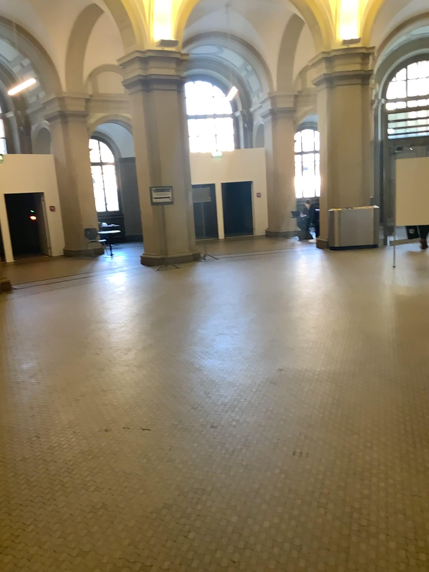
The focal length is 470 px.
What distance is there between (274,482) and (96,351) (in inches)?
112

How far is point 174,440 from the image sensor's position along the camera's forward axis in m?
3.02

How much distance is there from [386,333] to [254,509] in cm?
299

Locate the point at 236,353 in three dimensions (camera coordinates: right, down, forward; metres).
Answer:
(0.23, 0.71, 4.59)

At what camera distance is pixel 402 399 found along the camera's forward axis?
3367 millimetres

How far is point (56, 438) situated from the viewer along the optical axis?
3133 mm

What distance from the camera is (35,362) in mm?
4625

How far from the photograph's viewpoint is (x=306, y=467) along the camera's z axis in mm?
2645

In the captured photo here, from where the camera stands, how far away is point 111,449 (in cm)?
294

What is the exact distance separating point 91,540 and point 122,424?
111 cm

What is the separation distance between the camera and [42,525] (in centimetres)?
230

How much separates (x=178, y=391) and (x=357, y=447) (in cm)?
149

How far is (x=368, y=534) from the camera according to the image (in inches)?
83.0

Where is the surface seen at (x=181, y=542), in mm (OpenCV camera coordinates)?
(-147, 1186, 2137)

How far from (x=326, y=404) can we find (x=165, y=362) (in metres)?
1.66

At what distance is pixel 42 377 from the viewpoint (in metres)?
4.22

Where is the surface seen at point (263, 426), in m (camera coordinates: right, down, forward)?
(0.33, 0.97, 3.13)
